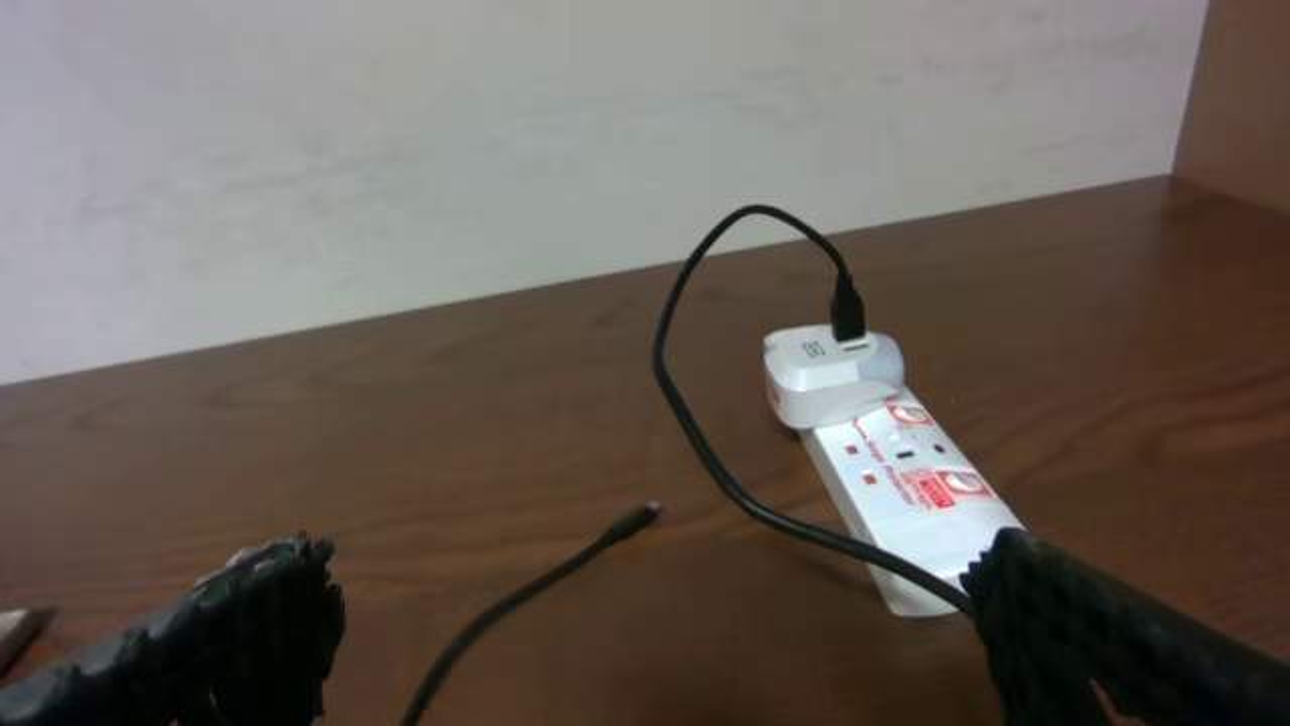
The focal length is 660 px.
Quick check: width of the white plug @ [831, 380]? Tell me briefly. 69 mm or so.
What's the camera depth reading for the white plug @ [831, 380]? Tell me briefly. 330 mm from the camera.
